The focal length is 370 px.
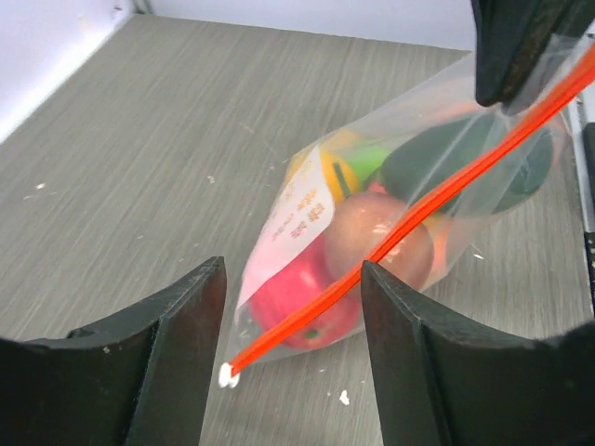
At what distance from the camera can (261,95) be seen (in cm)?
50.7

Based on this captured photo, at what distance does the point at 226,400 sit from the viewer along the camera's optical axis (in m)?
0.295

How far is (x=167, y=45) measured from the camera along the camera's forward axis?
592 mm

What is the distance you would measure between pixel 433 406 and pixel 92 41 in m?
0.746

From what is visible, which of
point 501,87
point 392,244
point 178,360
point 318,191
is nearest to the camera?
point 178,360

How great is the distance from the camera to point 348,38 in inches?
22.56

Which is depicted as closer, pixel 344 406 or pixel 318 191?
pixel 318 191

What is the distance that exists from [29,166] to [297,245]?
1.407 feet

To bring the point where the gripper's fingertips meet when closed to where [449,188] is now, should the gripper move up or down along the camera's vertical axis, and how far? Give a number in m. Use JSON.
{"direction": "up", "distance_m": 0.029}

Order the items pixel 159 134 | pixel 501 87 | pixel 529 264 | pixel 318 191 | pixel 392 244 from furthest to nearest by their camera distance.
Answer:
1. pixel 159 134
2. pixel 529 264
3. pixel 318 191
4. pixel 392 244
5. pixel 501 87

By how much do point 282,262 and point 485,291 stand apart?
0.721ft

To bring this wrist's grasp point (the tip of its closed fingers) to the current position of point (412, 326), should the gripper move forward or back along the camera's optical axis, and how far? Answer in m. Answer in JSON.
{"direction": "back", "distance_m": 0.066}

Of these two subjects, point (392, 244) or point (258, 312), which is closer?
point (392, 244)

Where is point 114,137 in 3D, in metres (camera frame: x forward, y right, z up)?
(0.476, -0.240, 0.115)

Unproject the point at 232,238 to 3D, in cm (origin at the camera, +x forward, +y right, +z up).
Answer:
(38.0, -6.7, -1.4)

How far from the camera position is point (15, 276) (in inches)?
14.55

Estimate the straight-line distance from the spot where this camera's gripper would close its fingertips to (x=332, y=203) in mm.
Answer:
60

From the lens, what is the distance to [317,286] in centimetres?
20.0

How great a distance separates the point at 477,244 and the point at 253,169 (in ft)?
0.837

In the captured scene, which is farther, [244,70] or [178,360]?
[244,70]

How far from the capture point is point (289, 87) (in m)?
0.513

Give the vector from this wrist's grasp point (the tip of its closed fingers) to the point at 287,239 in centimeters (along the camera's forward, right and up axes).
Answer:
(6.4, -0.4, 0.8)

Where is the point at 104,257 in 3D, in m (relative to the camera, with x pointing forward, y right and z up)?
(0.375, -0.200, -0.034)

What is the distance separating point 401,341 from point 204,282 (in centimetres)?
6.1

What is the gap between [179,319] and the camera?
0.296 ft

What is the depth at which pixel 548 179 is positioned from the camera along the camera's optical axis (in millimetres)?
398

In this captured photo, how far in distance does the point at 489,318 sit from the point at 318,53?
17.29 inches
